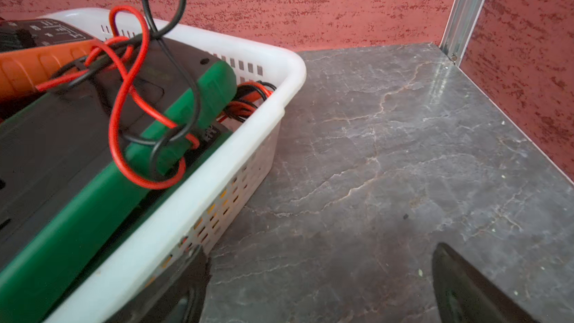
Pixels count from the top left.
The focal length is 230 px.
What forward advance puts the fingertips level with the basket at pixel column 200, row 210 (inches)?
0.4 inches
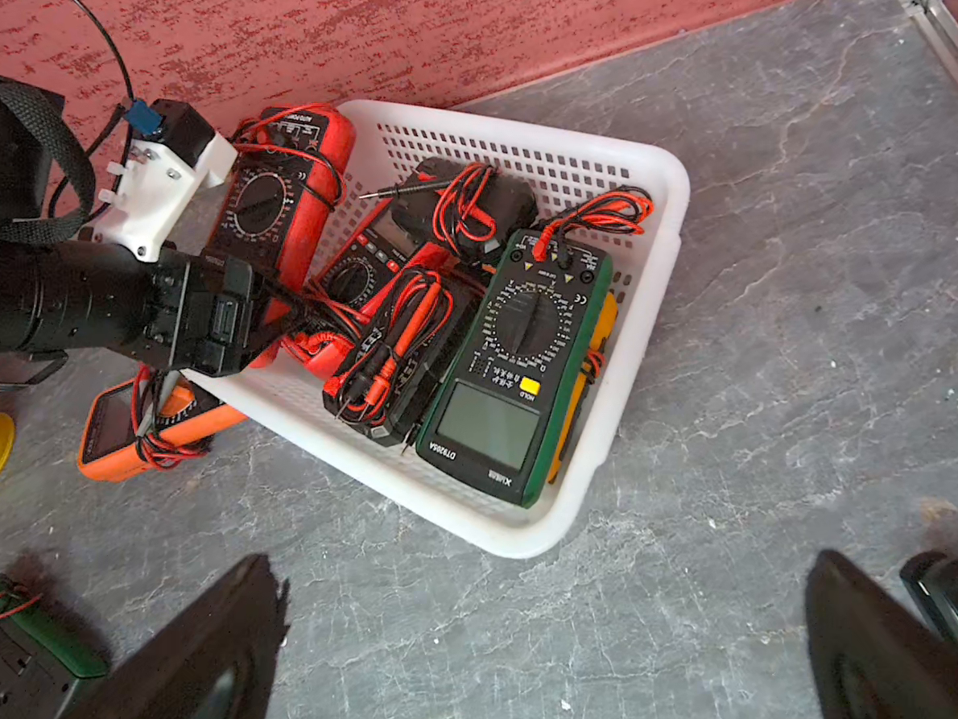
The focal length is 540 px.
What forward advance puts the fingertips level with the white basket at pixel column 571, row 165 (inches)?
13.7 inches
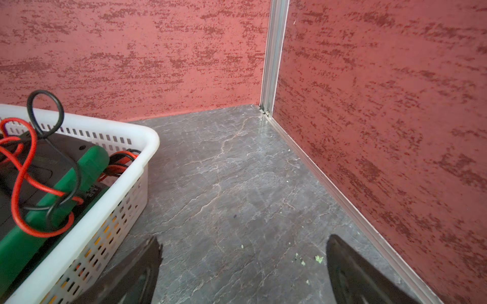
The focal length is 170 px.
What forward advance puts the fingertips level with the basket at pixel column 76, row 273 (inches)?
0.9 inches
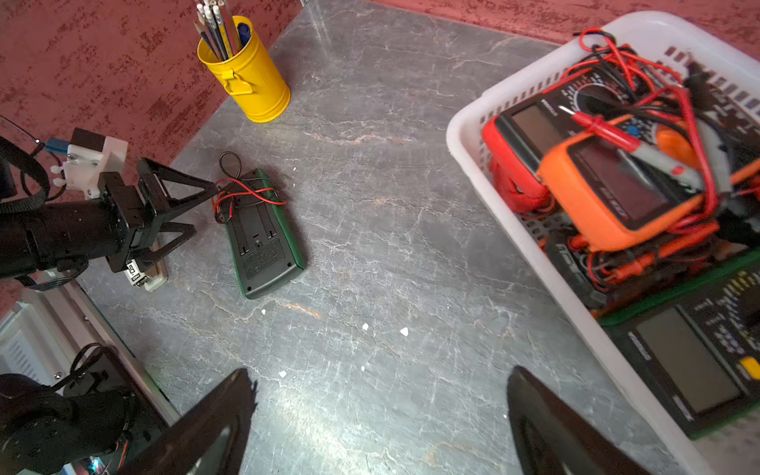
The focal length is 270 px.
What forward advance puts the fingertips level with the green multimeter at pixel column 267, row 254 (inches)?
9.6 inches
